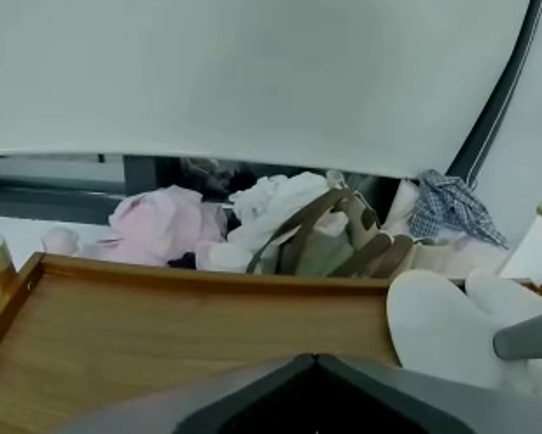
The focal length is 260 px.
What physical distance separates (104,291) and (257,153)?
0.461 m

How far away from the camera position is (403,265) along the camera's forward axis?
46.9 cm

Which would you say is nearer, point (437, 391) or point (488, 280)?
point (437, 391)

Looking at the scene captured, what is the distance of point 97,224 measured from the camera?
676 mm

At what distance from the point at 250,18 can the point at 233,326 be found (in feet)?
1.665

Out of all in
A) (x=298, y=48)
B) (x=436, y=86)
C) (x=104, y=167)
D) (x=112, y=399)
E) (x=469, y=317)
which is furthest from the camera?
(x=104, y=167)

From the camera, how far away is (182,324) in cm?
18.8

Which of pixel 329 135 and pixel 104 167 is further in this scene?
pixel 104 167

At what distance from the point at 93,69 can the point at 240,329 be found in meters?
0.537

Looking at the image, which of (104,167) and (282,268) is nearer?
(282,268)

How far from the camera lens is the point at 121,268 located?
0.208m

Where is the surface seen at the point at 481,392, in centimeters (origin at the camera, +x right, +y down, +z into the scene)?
(6.4, 5.6, 5.6)

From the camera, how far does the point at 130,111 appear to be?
0.490 m

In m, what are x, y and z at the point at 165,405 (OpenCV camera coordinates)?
(-0.034, 0.056, 0.068)

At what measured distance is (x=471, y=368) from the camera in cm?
14.7

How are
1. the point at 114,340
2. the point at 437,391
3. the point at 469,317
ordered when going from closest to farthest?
the point at 437,391, the point at 114,340, the point at 469,317

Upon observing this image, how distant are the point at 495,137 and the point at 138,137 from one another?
36.35 inches

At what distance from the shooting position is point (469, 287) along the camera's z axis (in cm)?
24.6

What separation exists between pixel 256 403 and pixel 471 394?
0.067m

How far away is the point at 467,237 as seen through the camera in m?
0.516

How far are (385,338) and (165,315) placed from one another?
18.5 cm

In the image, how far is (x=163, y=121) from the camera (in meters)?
0.516

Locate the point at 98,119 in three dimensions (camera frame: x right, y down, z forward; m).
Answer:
(-0.352, -0.196, 0.485)
